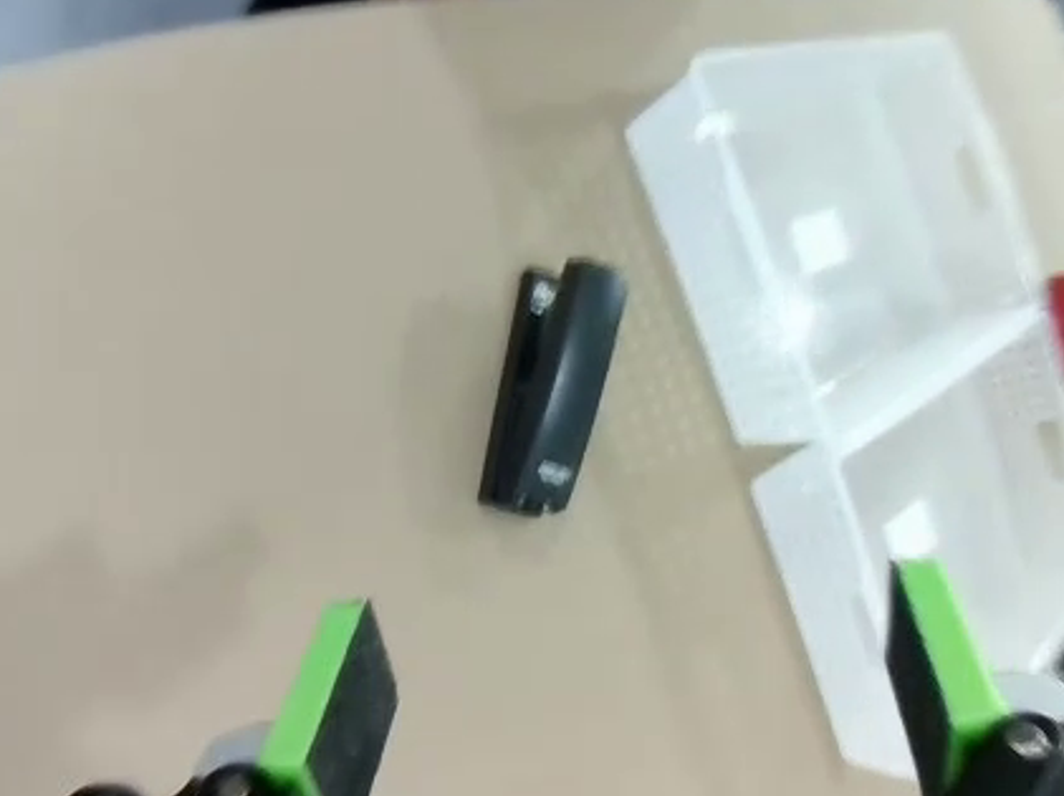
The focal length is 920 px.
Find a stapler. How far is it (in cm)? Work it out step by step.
Location: (552, 387)
Endpoints: (528, 513), (579, 258)
Size in pixels = √((579 − 528)² + (513 − 258)²) = 260 px
Real size ≈ 11.7 cm
Depth = focal length × real size ÷ size in pixels = 920 × 11.7 ÷ 260 = 41.4 cm
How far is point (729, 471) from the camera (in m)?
0.506
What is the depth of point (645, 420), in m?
0.481
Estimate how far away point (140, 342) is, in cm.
34.9
